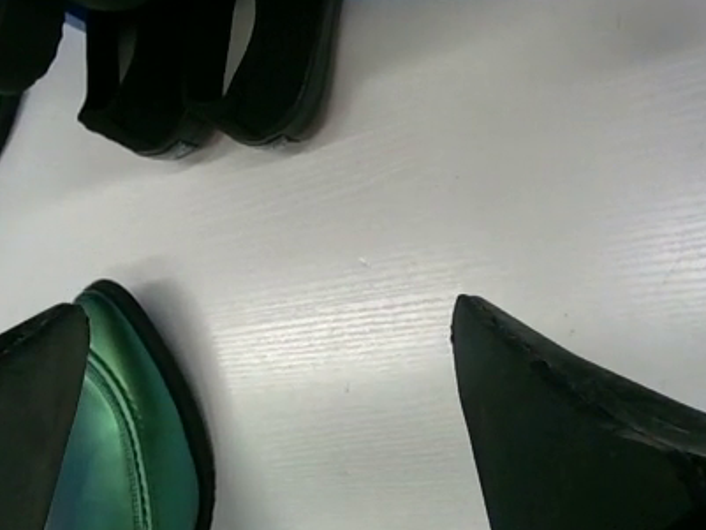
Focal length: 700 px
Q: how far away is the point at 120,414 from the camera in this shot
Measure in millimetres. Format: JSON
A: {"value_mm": 362}
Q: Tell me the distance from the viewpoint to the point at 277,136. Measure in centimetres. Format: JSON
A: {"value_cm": 36}
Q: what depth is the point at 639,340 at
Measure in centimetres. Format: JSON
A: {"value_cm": 33}
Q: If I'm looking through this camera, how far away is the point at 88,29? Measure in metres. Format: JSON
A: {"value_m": 0.37}
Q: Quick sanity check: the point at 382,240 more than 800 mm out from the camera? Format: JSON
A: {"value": false}
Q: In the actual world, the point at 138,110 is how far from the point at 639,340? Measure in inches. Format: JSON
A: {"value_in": 11}
